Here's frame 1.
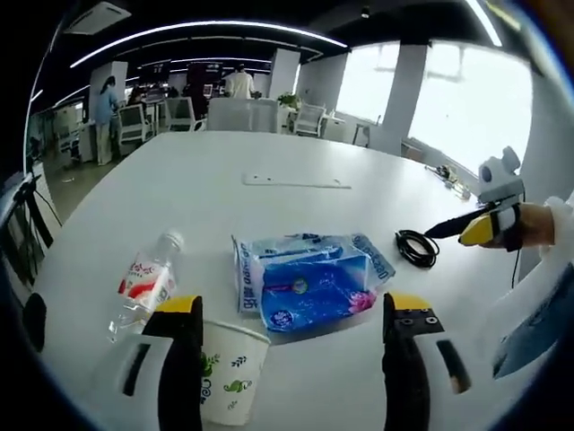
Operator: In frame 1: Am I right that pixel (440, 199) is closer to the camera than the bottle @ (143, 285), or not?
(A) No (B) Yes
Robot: A
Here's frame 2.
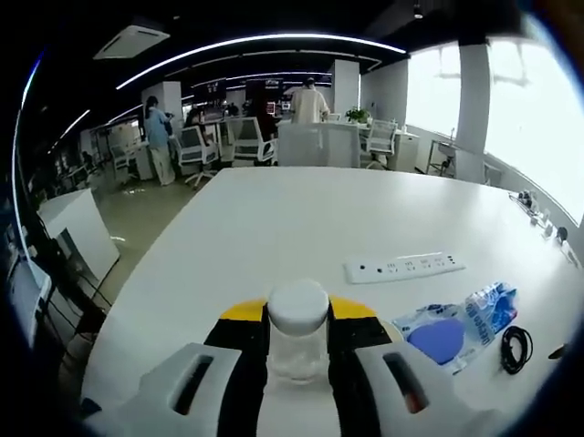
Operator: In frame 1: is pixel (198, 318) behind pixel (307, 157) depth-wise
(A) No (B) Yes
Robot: A
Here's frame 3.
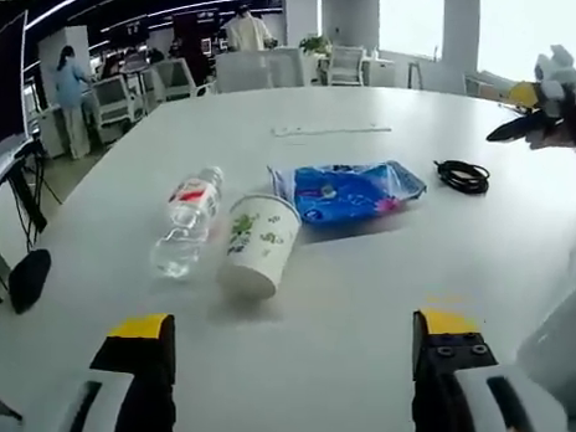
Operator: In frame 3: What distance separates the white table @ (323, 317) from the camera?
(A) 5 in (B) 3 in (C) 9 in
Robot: C
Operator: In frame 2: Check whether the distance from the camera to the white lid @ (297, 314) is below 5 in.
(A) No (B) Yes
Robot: B
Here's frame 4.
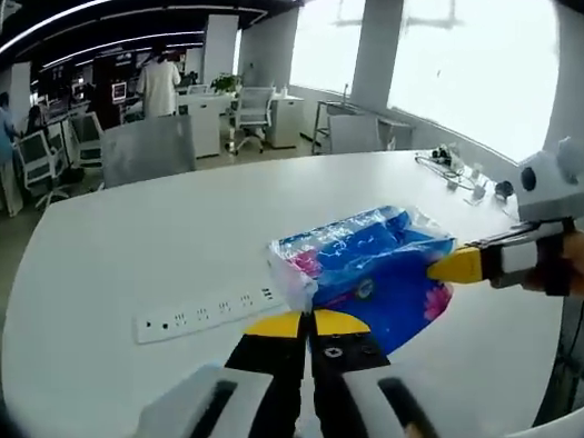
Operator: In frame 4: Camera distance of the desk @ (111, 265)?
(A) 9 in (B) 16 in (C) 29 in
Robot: B
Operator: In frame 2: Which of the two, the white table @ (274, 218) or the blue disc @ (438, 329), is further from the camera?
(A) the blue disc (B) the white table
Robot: B
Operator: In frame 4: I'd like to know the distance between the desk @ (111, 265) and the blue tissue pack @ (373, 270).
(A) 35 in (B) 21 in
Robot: B
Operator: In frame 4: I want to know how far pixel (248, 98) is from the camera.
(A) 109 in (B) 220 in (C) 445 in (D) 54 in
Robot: A
